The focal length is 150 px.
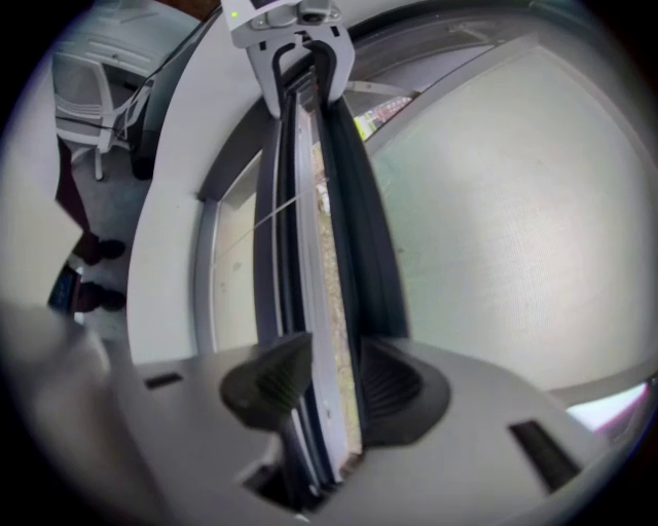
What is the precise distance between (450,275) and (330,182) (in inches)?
13.04

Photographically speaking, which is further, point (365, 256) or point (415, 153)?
point (415, 153)

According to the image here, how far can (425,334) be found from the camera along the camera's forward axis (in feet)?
1.079

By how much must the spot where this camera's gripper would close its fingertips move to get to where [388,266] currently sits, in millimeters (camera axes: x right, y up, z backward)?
(49, 47, -3)

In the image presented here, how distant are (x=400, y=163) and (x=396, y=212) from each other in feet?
0.513

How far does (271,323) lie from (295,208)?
0.146 m

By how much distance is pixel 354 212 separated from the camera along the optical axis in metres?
0.127

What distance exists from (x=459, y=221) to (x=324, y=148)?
0.326 meters

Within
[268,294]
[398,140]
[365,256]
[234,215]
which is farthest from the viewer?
[234,215]

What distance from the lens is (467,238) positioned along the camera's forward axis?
270mm

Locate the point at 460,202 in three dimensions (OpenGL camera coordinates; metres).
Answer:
(0.291, 0.127, -0.279)

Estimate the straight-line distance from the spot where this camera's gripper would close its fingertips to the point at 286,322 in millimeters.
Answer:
71

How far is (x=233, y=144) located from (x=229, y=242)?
48.2cm

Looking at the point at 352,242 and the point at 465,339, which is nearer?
the point at 352,242

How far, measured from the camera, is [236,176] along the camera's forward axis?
0.568 metres

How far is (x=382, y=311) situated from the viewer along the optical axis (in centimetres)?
10.8

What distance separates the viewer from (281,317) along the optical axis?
0.531 feet

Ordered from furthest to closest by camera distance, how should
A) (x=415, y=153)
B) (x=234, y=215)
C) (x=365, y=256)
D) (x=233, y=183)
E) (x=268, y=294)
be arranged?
(x=234, y=215)
(x=233, y=183)
(x=415, y=153)
(x=268, y=294)
(x=365, y=256)

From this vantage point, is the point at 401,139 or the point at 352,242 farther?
the point at 401,139

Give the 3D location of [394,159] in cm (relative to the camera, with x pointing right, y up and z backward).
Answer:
(20.0, 31.4, -42.2)

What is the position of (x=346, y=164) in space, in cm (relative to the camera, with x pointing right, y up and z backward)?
(1.5, 9.0, -13.5)

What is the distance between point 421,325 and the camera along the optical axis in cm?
34.0

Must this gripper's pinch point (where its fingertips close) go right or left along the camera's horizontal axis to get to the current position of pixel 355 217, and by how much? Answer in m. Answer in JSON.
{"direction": "right", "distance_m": 0.027}

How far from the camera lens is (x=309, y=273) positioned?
189mm

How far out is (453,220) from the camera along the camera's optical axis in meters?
0.293

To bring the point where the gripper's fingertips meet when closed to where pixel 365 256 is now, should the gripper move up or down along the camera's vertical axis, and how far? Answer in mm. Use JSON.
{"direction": "up", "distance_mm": 55}

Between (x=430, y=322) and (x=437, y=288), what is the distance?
0.085m
